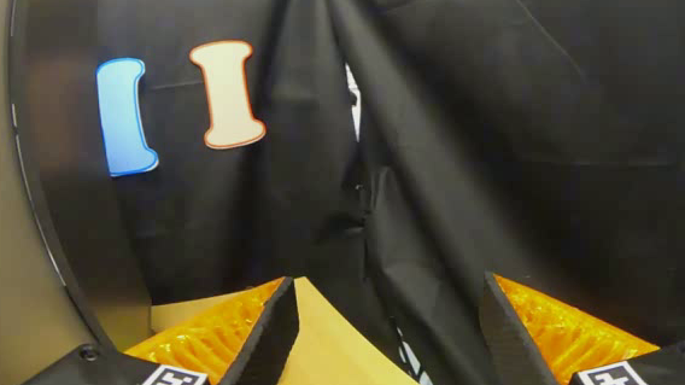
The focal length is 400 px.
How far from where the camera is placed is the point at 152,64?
811 millimetres

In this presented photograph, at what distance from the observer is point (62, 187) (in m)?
0.330

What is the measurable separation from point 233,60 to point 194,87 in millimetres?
133

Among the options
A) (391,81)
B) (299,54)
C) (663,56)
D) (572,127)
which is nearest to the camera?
(663,56)

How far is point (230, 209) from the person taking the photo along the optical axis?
98.2cm

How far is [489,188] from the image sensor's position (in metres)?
0.718

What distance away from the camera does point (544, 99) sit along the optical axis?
0.547 metres

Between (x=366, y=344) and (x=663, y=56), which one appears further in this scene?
(x=366, y=344)

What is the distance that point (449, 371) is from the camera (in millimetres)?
905

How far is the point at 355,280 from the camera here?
1126mm

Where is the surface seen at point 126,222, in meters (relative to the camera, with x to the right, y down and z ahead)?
(-0.523, 0.106, 0.830)

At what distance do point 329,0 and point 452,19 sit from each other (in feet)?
1.574

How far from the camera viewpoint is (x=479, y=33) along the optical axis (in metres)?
0.597

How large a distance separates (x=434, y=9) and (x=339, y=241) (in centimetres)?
75.2

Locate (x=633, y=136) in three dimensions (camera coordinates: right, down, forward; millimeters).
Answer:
(431, -73, 448)

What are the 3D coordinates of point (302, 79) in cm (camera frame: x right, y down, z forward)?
(-11.6, -34.7, 100.5)

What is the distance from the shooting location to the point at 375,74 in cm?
87.9

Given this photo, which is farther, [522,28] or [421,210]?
[421,210]

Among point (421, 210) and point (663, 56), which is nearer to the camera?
point (663, 56)

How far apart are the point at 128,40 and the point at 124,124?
23.5 centimetres

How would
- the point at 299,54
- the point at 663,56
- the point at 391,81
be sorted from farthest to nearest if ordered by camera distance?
the point at 299,54 > the point at 391,81 > the point at 663,56

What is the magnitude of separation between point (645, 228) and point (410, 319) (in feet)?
2.151

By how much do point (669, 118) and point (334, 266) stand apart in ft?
3.098
